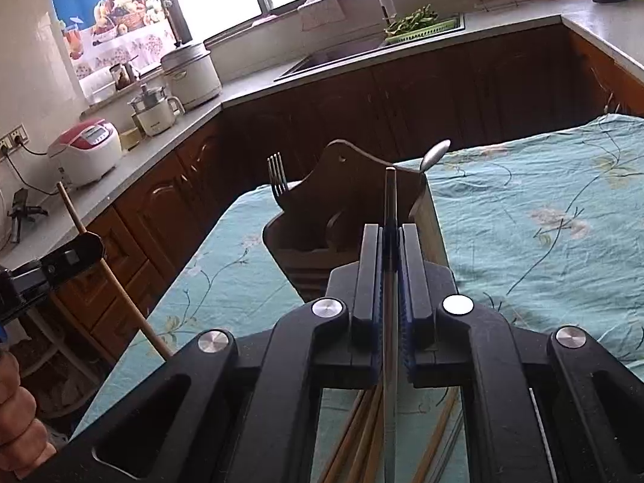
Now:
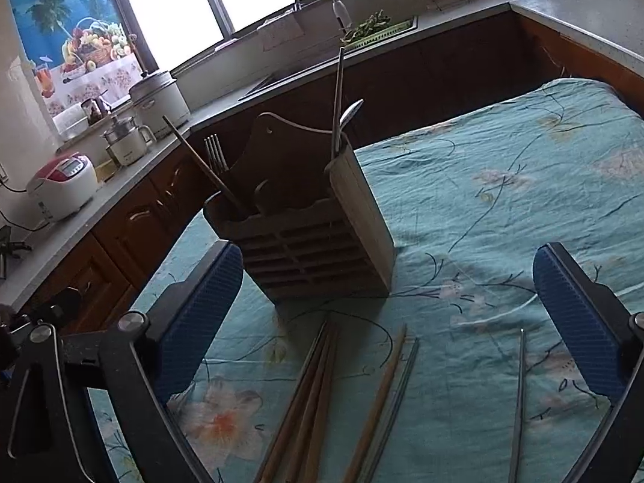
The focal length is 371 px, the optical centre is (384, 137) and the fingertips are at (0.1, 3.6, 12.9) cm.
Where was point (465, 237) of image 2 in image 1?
[523, 280]
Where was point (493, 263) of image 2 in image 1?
[550, 313]
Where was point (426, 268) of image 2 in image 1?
[483, 308]
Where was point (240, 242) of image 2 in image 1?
[301, 269]
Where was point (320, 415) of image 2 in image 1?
[375, 449]
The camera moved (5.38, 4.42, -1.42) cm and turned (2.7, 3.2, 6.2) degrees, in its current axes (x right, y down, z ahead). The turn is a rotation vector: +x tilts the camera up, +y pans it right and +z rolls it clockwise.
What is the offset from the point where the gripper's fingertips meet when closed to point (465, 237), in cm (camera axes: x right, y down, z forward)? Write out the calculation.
Same point in image 1: (523, 280)
Lens distortion: too large to triangulate
Estimated depth: about 33.3 cm
Right of the camera: about 7.6 cm
Down from the camera: about 9.3 cm
From the fingertips = (right, down, depth) - fingertips = (7.6, 9.3, 33.3) - (0.1, 3.6, 12.9) = (7.5, 5.7, 20.4) cm
Between the fingers? no
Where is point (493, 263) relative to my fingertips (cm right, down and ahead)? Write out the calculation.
Same point in image 1: (550, 313)
Lens distortion: too large to triangulate
Estimated depth: about 28.3 cm
Right of the camera: about 9.0 cm
Down from the camera: about 10.4 cm
From the fingertips = (right, down, depth) - fingertips = (9.0, 10.4, 28.3) - (0.1, 3.6, 12.9) = (8.9, 6.8, 15.4) cm
Between the fingers? no
